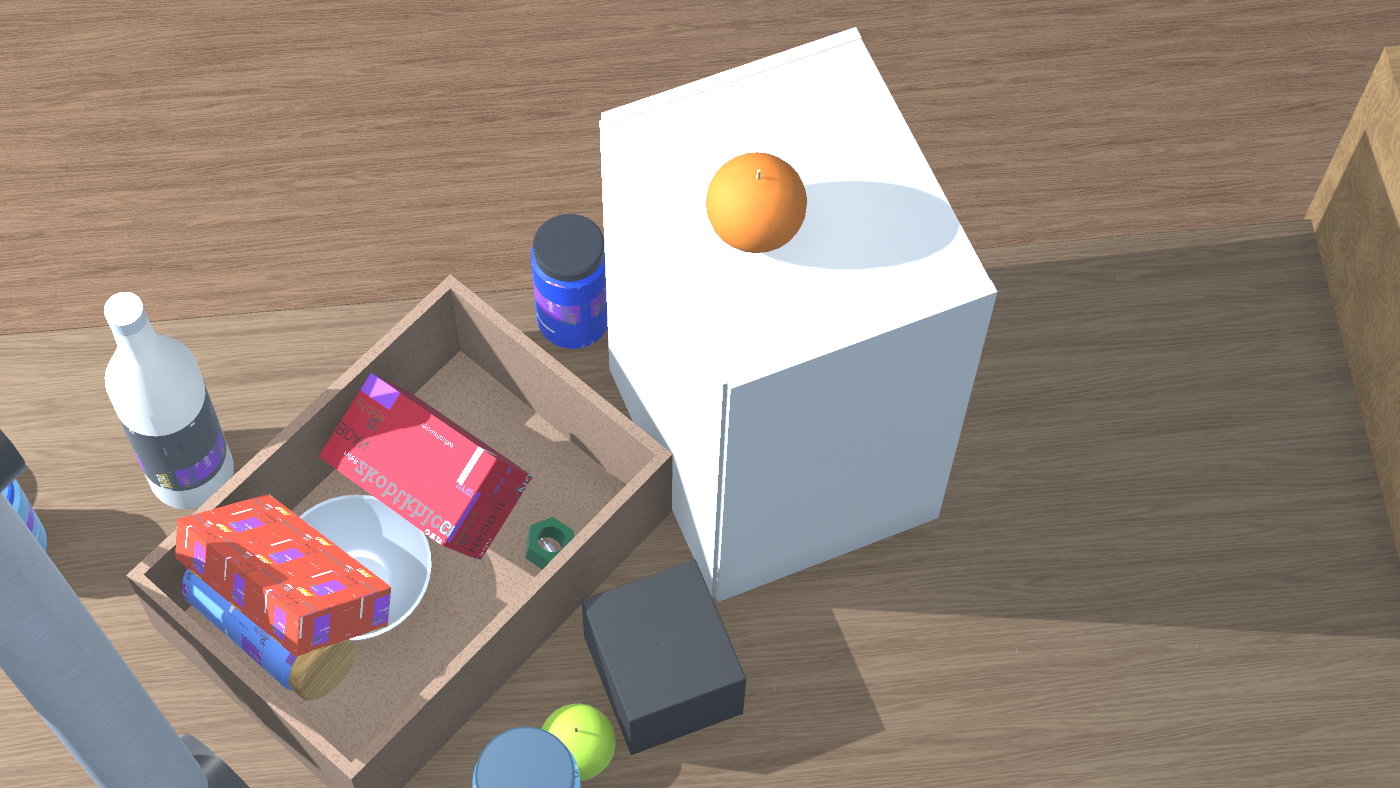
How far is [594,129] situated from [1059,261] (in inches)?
46.14

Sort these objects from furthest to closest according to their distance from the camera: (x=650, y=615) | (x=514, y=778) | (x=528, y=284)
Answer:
(x=528, y=284), (x=650, y=615), (x=514, y=778)

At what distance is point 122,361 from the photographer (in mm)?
1913

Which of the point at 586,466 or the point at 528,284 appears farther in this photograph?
the point at 528,284

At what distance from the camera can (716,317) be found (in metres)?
1.736

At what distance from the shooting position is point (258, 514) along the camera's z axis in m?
1.978

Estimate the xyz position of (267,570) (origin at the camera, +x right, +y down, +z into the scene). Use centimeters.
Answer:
(-34.4, 14.1, 190.0)

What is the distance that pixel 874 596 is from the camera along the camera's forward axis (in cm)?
208.4

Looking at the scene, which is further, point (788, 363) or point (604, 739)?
point (604, 739)

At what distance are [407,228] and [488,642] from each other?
4.446 ft

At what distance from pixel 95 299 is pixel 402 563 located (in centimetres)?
123.0

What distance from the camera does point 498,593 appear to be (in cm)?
207.6

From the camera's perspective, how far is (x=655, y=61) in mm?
3330

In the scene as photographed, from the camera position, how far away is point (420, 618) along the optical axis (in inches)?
81.28

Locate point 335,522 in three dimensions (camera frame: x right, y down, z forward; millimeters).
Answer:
(-317, 112, 2077)

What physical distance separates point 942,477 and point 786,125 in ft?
1.252

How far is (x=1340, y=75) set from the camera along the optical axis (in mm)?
3338

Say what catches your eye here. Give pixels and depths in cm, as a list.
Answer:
- nut [544, 531]: 207.9 cm
- box [663, 656]: 196.2 cm
